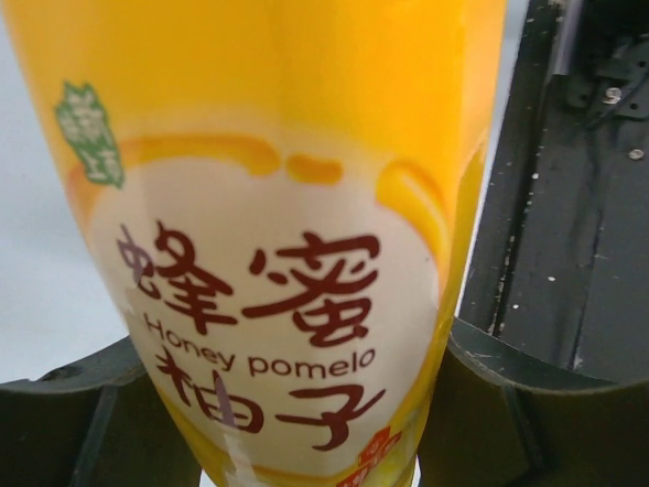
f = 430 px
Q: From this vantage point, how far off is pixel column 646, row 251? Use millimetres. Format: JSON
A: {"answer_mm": 357}
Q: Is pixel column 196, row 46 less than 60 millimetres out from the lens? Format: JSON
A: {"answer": true}
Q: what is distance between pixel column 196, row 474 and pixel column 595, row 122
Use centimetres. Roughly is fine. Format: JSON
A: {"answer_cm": 41}
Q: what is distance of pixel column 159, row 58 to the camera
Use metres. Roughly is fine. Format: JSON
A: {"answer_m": 0.04}
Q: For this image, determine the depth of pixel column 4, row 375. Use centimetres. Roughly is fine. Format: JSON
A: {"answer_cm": 42}
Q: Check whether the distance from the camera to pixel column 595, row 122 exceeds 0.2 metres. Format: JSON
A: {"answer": true}
